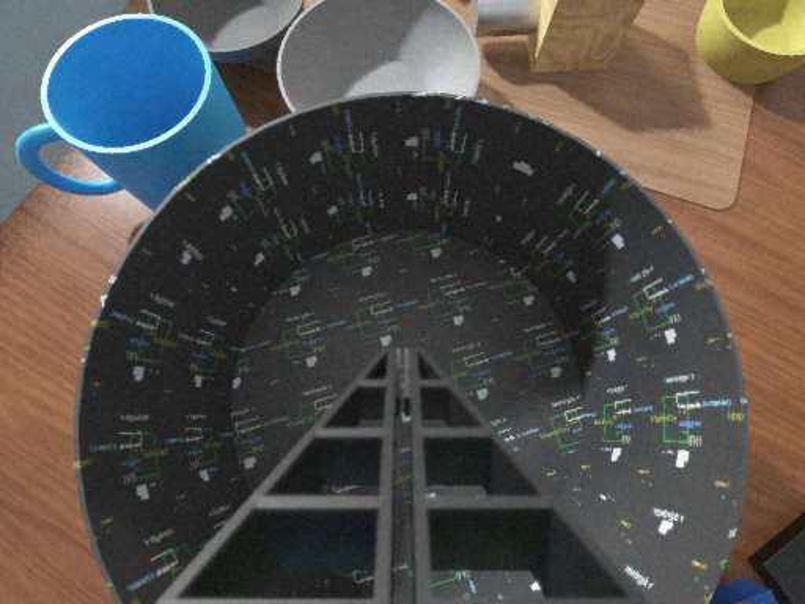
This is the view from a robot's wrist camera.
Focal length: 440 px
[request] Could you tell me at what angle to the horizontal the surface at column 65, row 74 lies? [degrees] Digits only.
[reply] 90
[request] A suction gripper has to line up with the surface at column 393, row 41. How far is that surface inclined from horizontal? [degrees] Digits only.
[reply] 37
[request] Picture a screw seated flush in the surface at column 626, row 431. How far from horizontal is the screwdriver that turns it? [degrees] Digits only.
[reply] 7
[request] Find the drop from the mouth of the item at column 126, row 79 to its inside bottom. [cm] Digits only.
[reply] 9.3
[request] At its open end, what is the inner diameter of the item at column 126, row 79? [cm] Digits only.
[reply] 8.5
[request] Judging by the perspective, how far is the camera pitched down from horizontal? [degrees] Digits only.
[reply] 75
